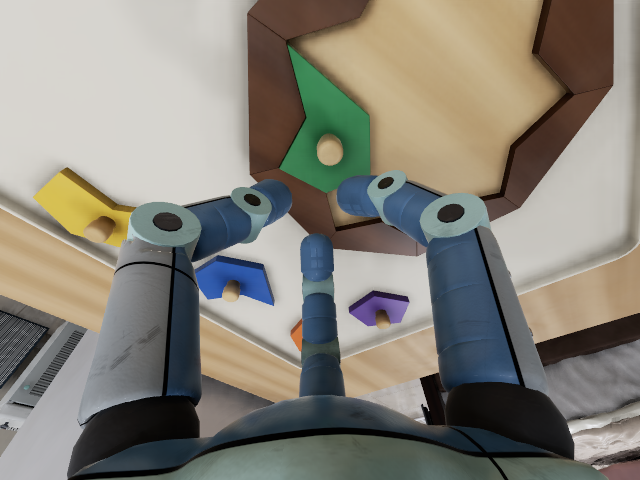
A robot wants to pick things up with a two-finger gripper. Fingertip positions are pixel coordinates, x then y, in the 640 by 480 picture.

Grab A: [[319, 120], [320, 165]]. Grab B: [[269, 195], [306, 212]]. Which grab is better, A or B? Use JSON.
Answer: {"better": "A", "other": "misses"}

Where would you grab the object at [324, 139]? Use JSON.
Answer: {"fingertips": [[298, 143], [358, 145]]}

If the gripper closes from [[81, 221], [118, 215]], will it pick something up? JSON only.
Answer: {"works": true}

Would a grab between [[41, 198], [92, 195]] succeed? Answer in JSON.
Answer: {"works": false, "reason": "misses"}

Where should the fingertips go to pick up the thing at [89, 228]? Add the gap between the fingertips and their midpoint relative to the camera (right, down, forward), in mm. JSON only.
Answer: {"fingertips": [[77, 208], [129, 239]], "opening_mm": 38, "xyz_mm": [-160, -12, 200]}

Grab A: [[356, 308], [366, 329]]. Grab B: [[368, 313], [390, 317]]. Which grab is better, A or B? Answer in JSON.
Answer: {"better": "B", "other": "misses"}

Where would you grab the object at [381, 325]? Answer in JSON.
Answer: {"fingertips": [[367, 315], [395, 313]]}

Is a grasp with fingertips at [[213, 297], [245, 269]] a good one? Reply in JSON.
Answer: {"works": true}

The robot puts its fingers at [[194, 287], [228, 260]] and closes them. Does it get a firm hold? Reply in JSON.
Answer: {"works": false, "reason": "misses"}

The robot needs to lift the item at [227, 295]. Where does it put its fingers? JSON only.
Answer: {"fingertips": [[226, 263], [238, 304]]}

